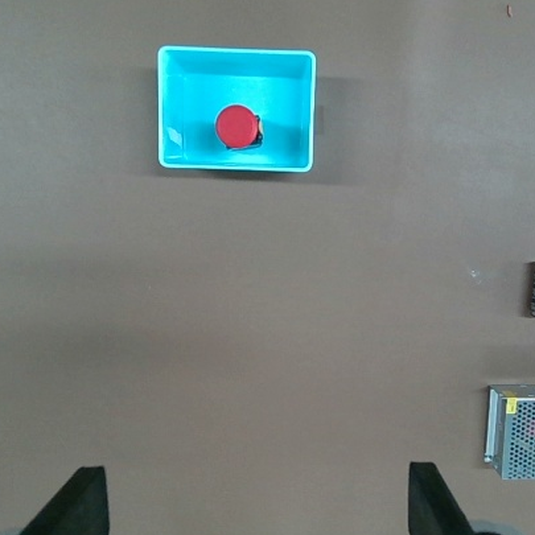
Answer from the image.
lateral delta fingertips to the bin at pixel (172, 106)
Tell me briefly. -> Best guess: 10.8 centimetres left.
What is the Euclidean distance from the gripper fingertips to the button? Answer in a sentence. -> It measures 36.7 centimetres.
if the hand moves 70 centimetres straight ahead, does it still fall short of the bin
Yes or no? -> No
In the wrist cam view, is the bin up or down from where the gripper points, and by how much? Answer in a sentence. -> It's 20.4 centimetres up.
